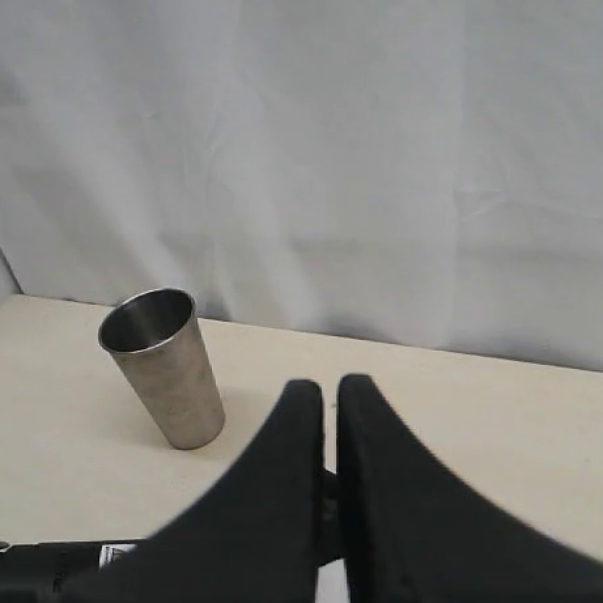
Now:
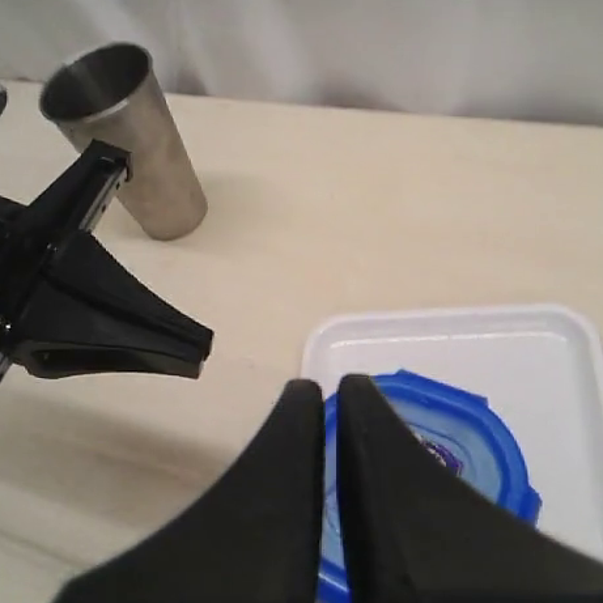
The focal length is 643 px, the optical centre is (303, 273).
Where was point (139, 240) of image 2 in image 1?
[163, 449]
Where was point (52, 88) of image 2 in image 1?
[109, 323]
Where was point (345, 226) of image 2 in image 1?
hidden
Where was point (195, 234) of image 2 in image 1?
[212, 445]
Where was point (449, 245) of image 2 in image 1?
hidden
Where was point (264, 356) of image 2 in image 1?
hidden
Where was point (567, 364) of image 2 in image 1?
hidden
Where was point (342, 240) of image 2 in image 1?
hidden
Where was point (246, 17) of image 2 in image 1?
[269, 264]
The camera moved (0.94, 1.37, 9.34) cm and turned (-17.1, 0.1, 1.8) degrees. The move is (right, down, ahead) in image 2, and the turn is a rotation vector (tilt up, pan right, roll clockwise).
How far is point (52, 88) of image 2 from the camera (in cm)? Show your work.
Same point in image 1: (109, 323)
Lens distortion: small
Corrected for the turn = (109, 323) rotated by (17.1, -0.1, -1.8) degrees = (102, 135)
Shift in x = 102 − 52 = 50 px
Pixels from centre = 102 − 303 = -201 px
Depth = (focal length × move right − pixels from centre × move ahead) / shift = (643 × 0.94 − (-201) × 9.34) / 50 = (604.42 − (-1877.34)) / 50 = 2481.76 / 50 = 49.6 cm
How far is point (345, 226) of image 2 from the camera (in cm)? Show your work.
Same point in image 1: hidden, so can't triangulate
Estimated depth ≈ 54.3 cm
